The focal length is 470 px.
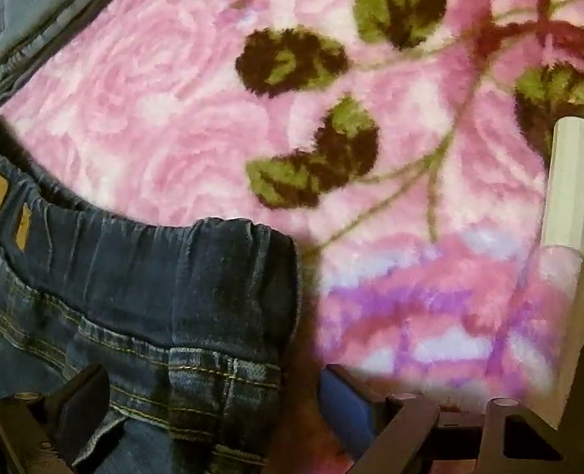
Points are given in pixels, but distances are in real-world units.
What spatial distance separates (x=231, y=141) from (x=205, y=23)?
0.089 meters

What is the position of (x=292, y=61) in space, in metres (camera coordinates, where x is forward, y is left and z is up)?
(0.209, -0.002, 0.082)

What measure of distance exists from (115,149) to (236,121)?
0.269ft

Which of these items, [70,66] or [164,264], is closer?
[164,264]

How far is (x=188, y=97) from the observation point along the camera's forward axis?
23.4cm

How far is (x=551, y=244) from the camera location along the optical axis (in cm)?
13.9

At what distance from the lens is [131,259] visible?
0.632ft

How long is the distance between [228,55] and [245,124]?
0.160 ft

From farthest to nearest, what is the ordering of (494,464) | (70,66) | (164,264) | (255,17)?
(70,66) → (255,17) → (164,264) → (494,464)

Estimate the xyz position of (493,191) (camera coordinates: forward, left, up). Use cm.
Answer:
(15.3, -7.1, 1.6)

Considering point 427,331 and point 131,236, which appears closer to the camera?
point 427,331

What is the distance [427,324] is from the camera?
0.490 ft

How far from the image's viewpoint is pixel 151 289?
0.182 meters

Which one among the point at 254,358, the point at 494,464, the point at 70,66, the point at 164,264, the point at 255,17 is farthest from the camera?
the point at 70,66

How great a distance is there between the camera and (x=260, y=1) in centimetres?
23.1

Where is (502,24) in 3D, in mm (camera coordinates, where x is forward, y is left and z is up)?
(167, -91, 88)

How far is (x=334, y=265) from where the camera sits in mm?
171

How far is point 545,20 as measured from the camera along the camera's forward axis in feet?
0.519

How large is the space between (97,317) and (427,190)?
0.491ft

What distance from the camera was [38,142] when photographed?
0.297 meters

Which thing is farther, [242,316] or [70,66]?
[70,66]

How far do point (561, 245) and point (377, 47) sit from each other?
0.366 feet

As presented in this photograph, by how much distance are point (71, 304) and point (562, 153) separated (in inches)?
8.73
